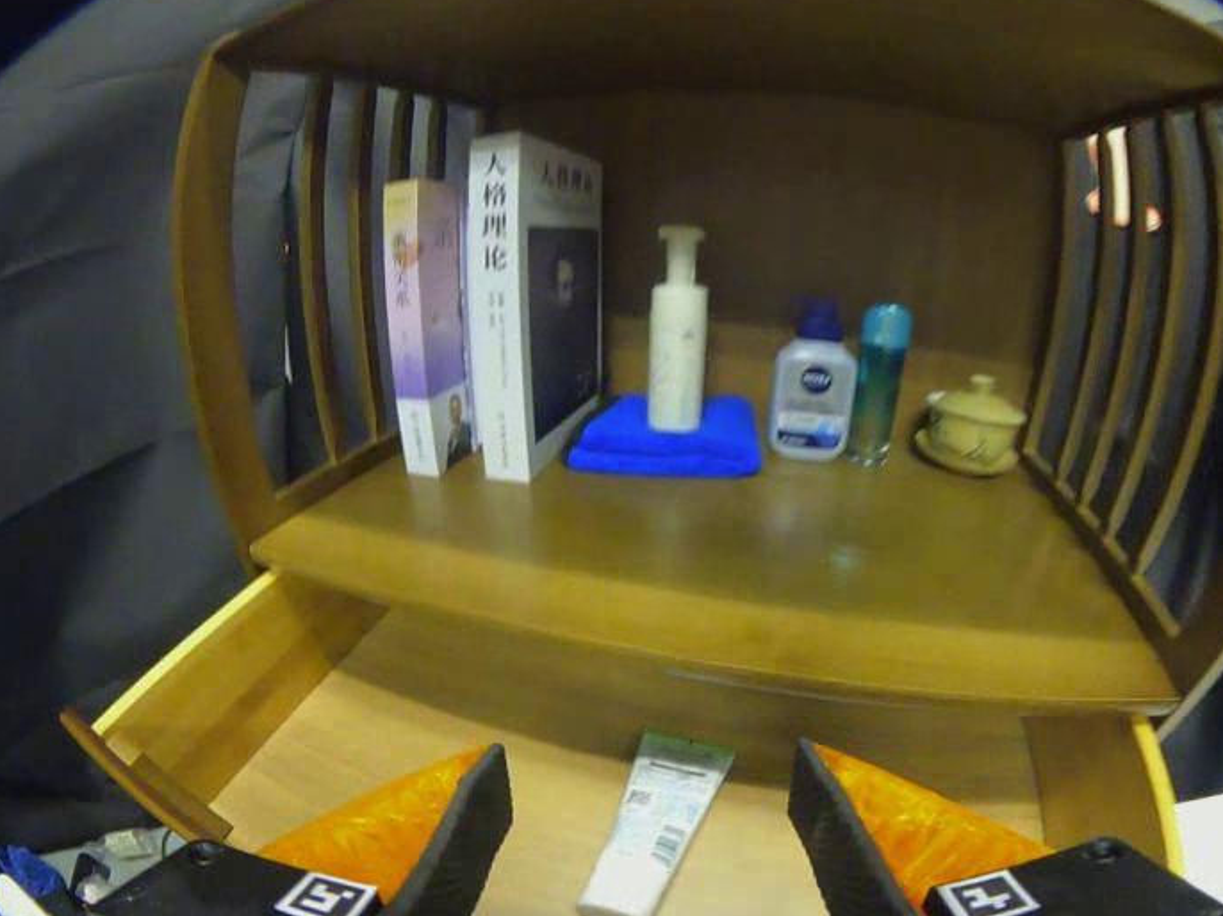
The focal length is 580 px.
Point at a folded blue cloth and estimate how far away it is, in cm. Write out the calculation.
Pixel: (665, 442)
Opposite edges: (580, 436), (758, 436)
Apparent size = 758 − 580 = 178 px
Actual size ≈ 12.9 cm
Distance from the camera = focal length × actual size ÷ apparent size = 580 × 12.9 ÷ 178 = 42.0 cm
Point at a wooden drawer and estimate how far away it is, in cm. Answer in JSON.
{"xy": [255, 681], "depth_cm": 28.6}
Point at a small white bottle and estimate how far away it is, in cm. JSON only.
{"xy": [812, 387], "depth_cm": 40.0}
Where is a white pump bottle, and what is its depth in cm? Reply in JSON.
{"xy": [678, 328], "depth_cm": 40.8}
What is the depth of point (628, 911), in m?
0.20
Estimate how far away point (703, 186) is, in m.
0.43
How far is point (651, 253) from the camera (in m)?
0.47
